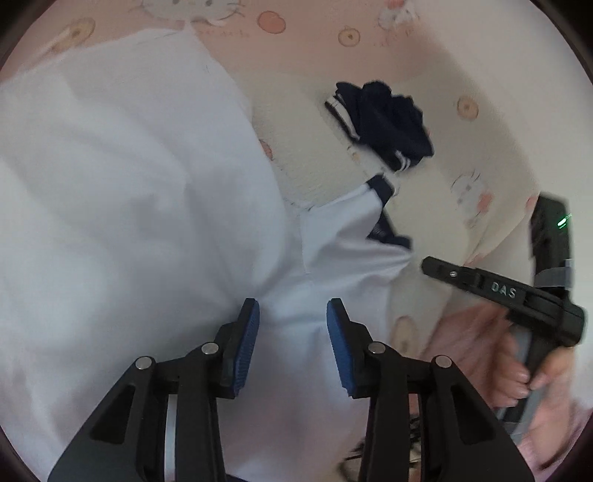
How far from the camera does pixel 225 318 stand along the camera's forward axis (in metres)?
0.122

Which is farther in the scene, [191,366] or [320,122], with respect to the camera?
[320,122]

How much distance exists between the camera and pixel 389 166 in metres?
0.301

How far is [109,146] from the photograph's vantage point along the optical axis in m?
0.107

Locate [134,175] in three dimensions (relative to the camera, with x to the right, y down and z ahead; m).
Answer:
(-0.097, -0.044, 0.110)

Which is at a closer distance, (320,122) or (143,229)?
(143,229)

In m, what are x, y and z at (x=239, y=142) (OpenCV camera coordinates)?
(-0.040, -0.078, 0.154)

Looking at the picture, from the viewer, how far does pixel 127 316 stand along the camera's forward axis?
90mm

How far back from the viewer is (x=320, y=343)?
142mm

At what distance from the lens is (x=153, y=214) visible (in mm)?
110

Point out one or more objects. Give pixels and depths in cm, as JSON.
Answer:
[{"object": "white garment", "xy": [130, 186], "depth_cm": 10.6}]

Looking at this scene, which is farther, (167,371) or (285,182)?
(285,182)

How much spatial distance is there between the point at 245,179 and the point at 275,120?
0.112 metres

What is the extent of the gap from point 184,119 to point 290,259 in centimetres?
13.6

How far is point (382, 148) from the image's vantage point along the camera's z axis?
28.5 cm

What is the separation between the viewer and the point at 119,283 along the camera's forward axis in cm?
9.1

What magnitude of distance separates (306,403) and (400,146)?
0.349m
